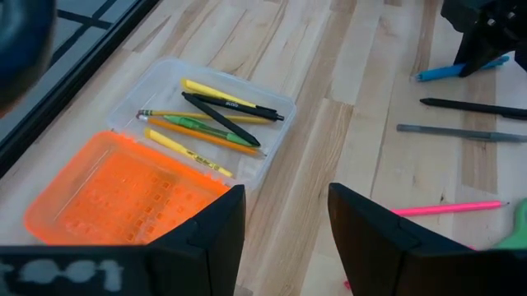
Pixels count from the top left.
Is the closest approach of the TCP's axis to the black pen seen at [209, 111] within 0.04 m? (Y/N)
N
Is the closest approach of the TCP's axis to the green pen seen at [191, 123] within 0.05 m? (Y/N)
N
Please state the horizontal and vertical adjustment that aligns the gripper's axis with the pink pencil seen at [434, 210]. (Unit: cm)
right by 17.5 cm, down by 10.5 cm
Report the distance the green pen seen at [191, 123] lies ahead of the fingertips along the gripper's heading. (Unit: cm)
approx. 24.6 cm
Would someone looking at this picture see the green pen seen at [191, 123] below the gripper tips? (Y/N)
N
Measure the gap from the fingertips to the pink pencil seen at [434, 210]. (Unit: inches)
approx. 10.1 in
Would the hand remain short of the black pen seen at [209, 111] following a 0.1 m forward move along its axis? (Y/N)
Y
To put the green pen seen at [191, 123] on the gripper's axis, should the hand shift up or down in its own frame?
down
